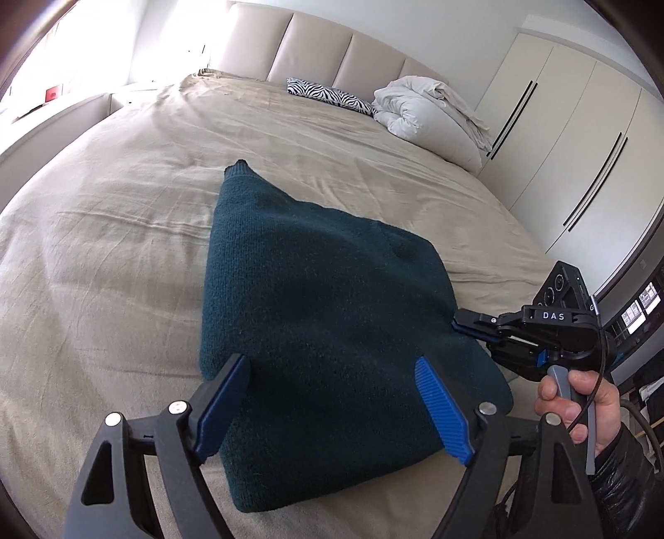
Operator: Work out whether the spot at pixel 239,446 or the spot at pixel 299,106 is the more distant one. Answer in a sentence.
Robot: It's the spot at pixel 299,106.
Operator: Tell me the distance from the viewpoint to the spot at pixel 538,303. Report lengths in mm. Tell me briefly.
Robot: Roughly 232 mm.
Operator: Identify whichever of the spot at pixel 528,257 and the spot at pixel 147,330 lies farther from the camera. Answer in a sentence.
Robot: That would be the spot at pixel 528,257.
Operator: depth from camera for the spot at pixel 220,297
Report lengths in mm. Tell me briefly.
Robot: Close to 152 mm.
